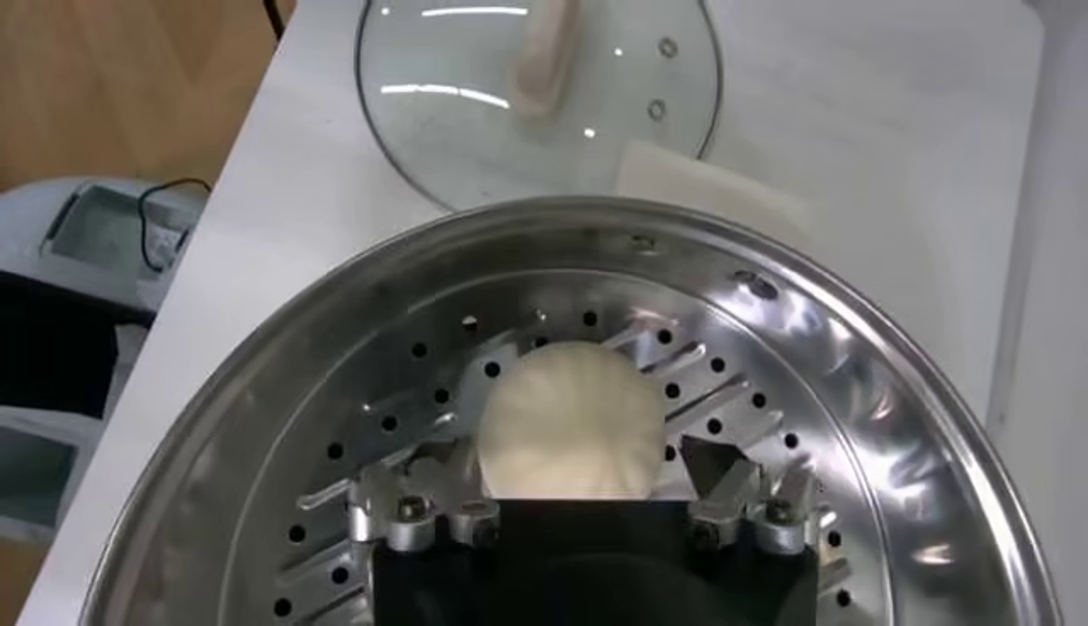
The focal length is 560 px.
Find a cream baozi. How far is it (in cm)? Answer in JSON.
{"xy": [570, 426], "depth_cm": 20.3}
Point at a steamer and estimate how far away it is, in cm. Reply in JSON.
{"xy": [884, 444], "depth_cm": 21.3}
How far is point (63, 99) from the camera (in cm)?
114.4
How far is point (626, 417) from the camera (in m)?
0.21
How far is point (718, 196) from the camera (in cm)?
21.6
